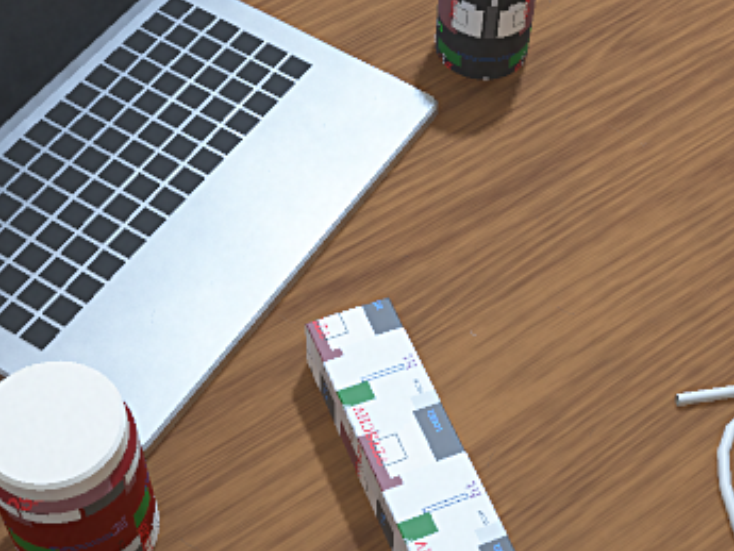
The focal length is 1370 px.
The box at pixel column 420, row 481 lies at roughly 69 centimeters from the camera.
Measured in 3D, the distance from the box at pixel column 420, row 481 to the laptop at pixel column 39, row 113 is 35 centimeters.
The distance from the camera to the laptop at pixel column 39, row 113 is 87 centimeters.
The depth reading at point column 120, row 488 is 63 centimeters.
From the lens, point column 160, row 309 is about 78 centimeters away.
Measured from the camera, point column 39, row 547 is 65 centimeters away.
